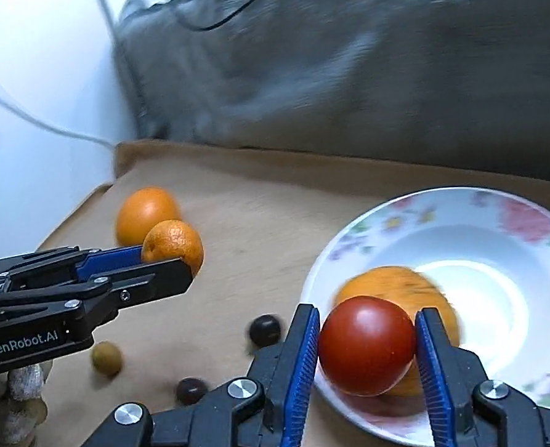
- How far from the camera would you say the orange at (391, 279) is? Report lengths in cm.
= 17.9
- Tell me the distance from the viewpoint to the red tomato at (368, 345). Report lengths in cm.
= 10.3
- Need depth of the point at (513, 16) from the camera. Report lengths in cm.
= 17.4
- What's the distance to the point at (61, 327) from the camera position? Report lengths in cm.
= 13.1
